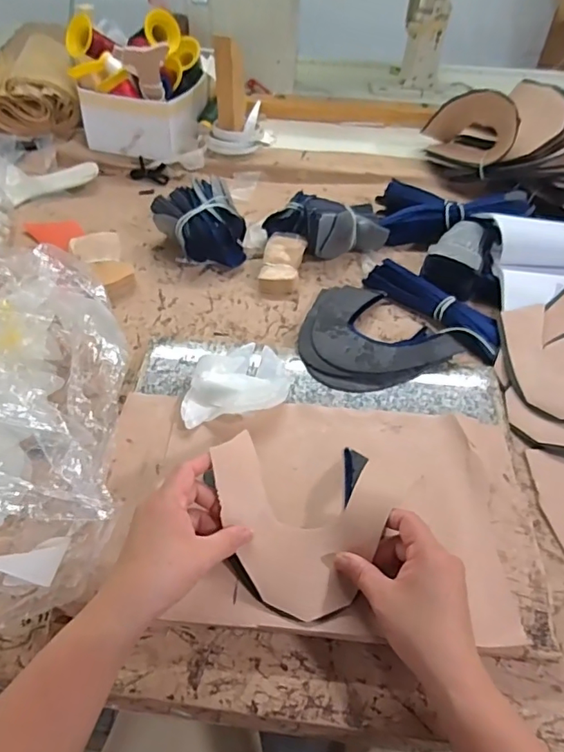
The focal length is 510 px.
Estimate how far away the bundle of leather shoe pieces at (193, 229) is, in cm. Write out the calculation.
Opposite edges: (154, 223), (246, 223)
Real size ≈ 12.7 cm
Size in the image = 246 - 154 = 92 px
Depth = focal length * real size / size in the image = 510 * 12.7 / 92 = 70.4 cm
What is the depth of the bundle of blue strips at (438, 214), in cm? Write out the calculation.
Opposite edges: (377, 202), (533, 206)
Real size ≈ 22.5 cm
Size in the image = sqrt((533 - 377)^2 + (206 - 202)^2) = 156 px
Depth = focal length * real size / size in the image = 510 * 22.5 / 156 = 73.6 cm
